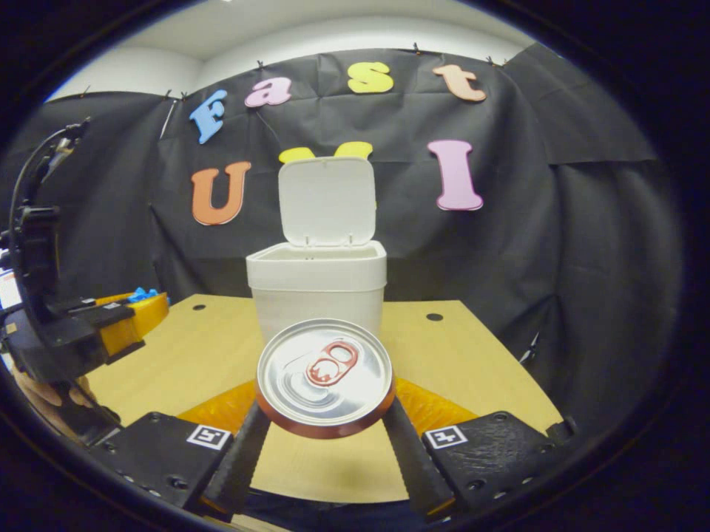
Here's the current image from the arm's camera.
1. How far does point (173, 307) lie from the point of view of this shot, in meters? Use a full sentence.
The camera sees point (173, 307) at a depth of 0.678m.
2. Can you tell how far point (447, 153) is from the camera, in meters? Use a full sentence.
Along the camera's viewing axis, point (447, 153) is 0.681m out.
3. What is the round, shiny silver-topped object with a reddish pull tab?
It is a drink can seen from above.
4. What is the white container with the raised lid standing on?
It is standing on a light wooden table.
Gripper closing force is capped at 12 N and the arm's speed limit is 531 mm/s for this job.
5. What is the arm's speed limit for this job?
531 mm/s
6. what's the gap in depth from the red pop can at (324, 376) to the bin at (318, 292)
Use meters. Use a full sentence.
The depth of the bin at (318, 292) minus the depth of the red pop can at (324, 376) comes out to 0.181m.
7. how far away is the red pop can at (324, 376) from point (460, 172)
Use meters. Use a full sentence.
The distance from point (460, 172) to the red pop can at (324, 376) is 0.815m.
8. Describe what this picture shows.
A gripper holds a drink can in front of an open white bin on a wooden table, with colorful letters on a black curtain behind.
